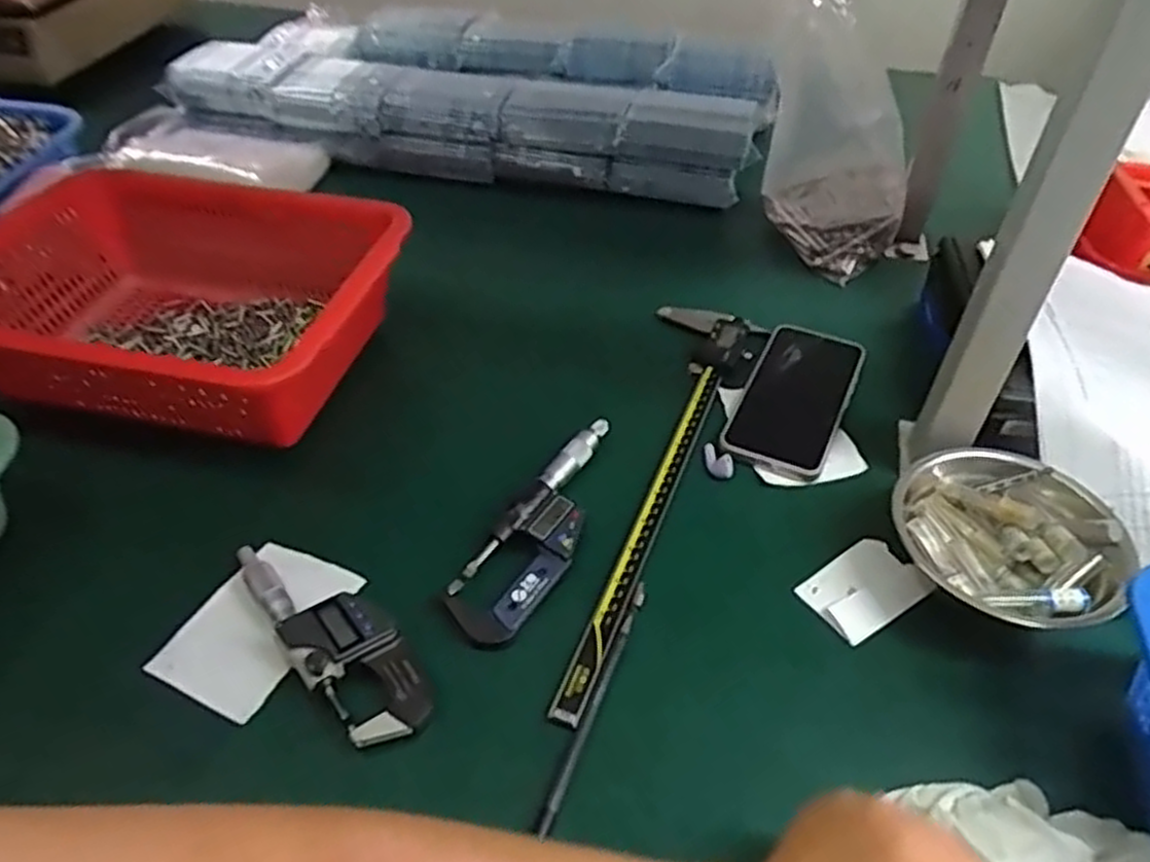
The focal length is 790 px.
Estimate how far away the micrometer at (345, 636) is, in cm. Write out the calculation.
Endpoints: (246, 546), (407, 736)
Actual size ~ 13.9 cm
Size in pixels = sqrt((407 - 246)**2 + (736 - 546)**2) = 249 px
Distance = focal length * actual size / size in pixels = 790 * 13.9 / 249 = 44.1 cm
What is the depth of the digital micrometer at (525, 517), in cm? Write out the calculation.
Endpoints: (609, 423), (454, 621)
Actual size ~ 15.9 cm
Size in pixels = sqrt((609 - 454)**2 + (621 - 423)**2) = 251 px
Distance = focal length * actual size / size in pixels = 790 * 15.9 / 251 = 50.0 cm
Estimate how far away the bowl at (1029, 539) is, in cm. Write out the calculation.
Endpoints: (894, 485), (1126, 588)
Actual size ~ 15.1 cm
Size in pixels = sqrt((1126 - 894)**2 + (588 - 485)**2) = 254 px
Distance = focal length * actual size / size in pixels = 790 * 15.1 / 254 = 47.0 cm
